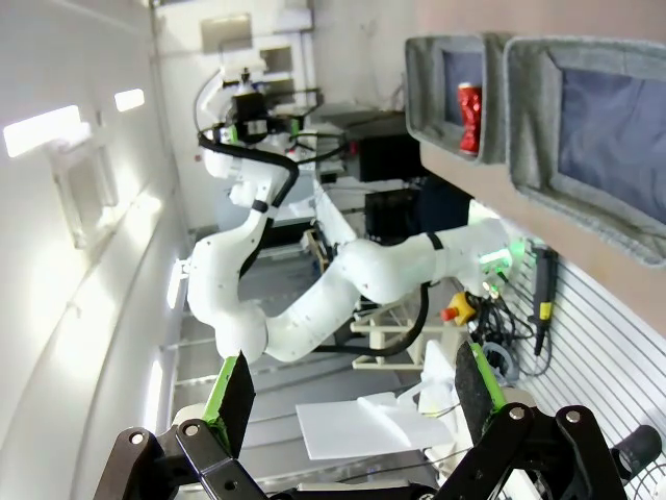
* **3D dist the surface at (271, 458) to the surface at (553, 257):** 2.92 metres
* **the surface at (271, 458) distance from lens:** 2.90 metres
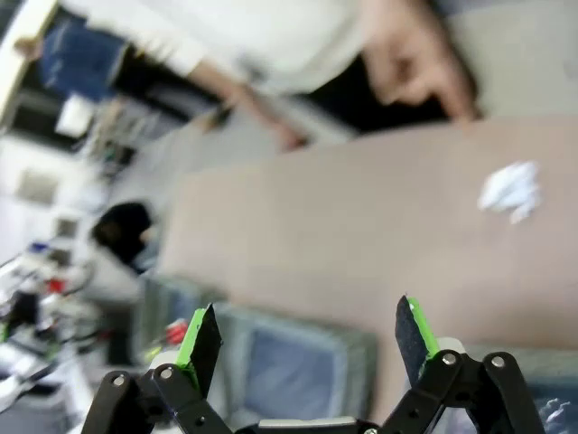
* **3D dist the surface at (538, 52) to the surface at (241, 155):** 2.01 metres
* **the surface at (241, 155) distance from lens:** 2.40 metres
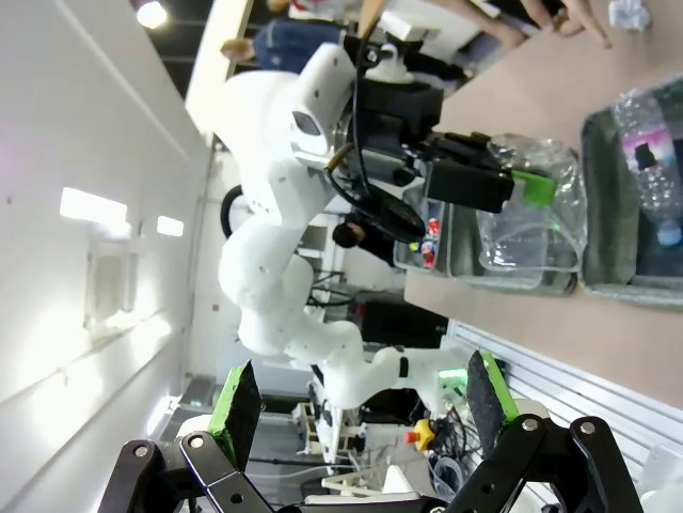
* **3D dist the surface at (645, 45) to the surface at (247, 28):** 5.91 metres
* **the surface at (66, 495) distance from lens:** 1.84 metres
